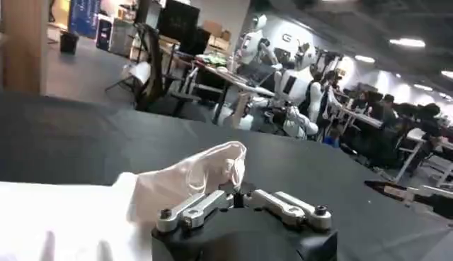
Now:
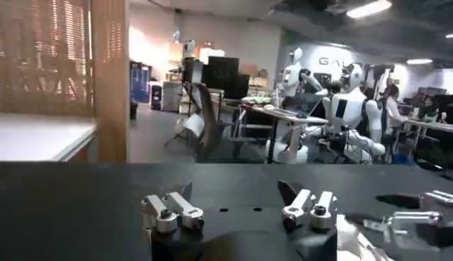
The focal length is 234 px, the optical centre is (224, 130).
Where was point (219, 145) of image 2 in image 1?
[161, 98]
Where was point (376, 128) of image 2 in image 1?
[315, 109]
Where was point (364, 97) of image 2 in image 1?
[312, 79]
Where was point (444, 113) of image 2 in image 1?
[370, 108]
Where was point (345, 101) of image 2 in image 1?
[294, 79]
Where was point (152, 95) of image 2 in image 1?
[99, 31]
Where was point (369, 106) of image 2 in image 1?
[313, 88]
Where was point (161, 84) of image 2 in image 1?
[112, 21]
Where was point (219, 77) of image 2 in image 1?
[176, 26]
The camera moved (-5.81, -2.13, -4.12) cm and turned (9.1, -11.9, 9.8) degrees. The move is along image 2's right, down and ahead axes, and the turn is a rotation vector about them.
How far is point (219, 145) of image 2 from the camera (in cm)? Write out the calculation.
In image 1: (161, 98)
Lens distortion: small
Corrected for the turn = (161, 98) rotated by (-9.1, 11.9, -9.8) degrees = (210, 142)
Shift in x = 210 − 219 = -9 px, too small to triangulate
Depth by eye ≈ 174.7 cm
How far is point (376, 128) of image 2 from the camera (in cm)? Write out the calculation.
In image 1: (315, 109)
Lens distortion: small
Corrected for the turn = (315, 109) rotated by (-9.1, 11.9, -9.8) degrees = (373, 125)
Shift in x = 373 − 376 = -3 px, too small to triangulate
Depth by eye ≈ 175.8 cm
